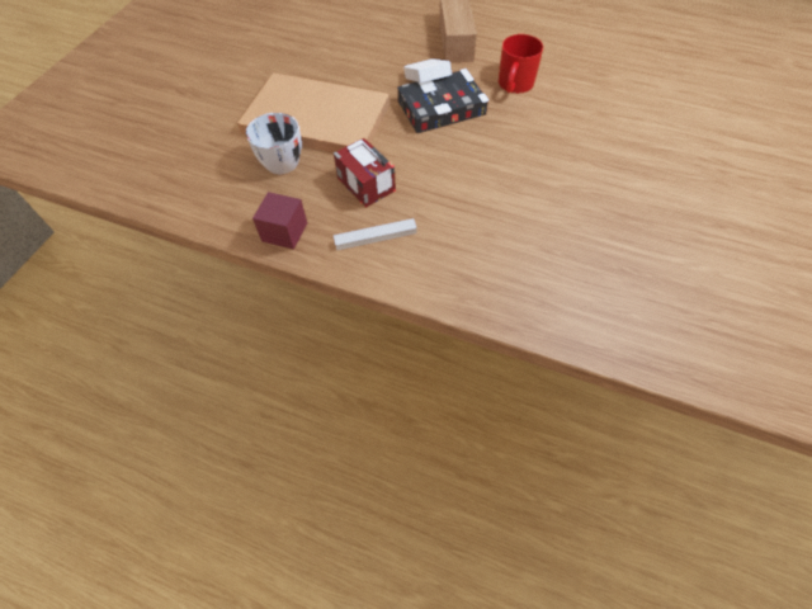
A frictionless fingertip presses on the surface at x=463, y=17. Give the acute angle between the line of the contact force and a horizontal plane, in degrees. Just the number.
90
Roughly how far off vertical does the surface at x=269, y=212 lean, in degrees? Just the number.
90
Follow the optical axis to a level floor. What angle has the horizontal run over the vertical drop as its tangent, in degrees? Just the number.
32
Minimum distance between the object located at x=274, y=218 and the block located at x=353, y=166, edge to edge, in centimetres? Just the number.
9
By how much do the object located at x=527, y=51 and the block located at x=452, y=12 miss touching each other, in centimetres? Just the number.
6
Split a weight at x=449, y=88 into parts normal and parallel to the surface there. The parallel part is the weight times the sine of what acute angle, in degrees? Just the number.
0
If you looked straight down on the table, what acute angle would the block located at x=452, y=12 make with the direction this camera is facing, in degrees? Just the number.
1
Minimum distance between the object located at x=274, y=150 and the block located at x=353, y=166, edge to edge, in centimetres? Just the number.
6
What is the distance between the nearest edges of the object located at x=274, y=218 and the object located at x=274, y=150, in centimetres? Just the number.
8
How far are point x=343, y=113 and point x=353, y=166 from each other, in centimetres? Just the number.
17
